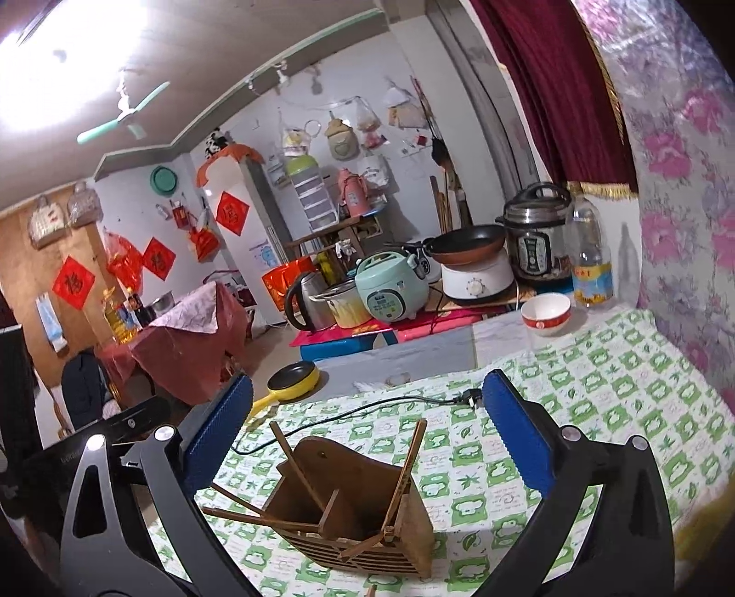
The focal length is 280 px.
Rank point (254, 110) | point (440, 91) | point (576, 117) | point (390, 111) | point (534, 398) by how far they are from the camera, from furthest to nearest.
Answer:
point (254, 110)
point (390, 111)
point (440, 91)
point (576, 117)
point (534, 398)

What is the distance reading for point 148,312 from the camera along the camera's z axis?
1295 millimetres

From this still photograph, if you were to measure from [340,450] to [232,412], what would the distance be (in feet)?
0.489

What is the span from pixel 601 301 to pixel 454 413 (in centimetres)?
42.4

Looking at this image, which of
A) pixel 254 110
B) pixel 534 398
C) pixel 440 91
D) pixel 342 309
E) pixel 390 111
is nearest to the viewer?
pixel 534 398

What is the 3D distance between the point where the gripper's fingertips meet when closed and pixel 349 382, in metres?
0.589

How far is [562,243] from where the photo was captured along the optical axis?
63.4cm

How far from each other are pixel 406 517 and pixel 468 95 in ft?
7.497

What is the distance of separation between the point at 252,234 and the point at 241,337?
3.043 ft

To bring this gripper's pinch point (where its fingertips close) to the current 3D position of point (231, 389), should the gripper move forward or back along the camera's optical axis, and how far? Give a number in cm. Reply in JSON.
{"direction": "back", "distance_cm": 3.3}

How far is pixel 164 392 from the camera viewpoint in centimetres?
172.3

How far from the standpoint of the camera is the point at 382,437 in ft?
1.456

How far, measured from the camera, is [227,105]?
1.933 metres

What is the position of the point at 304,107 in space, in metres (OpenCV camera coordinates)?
(-0.558, -1.633, 2.049)

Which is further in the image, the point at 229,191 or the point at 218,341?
the point at 229,191

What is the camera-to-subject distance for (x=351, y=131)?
2.063 meters

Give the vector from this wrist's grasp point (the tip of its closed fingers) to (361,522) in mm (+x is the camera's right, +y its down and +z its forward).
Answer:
(-8, 207, 99)

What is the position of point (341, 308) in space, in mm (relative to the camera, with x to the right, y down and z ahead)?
(-94, 51, 975)

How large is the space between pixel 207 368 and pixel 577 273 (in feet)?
6.189

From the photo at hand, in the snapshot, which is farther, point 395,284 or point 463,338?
point 395,284

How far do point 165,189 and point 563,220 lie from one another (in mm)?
3268

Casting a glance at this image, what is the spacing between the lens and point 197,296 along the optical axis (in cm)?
159.5

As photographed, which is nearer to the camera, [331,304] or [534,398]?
[534,398]

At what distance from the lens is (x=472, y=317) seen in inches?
30.59

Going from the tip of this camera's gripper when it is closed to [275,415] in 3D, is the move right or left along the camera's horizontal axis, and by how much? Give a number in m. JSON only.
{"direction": "left", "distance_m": 0.232}

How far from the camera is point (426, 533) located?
208 millimetres

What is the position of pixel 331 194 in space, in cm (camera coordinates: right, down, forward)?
(-29.8, -80.9, 219.6)
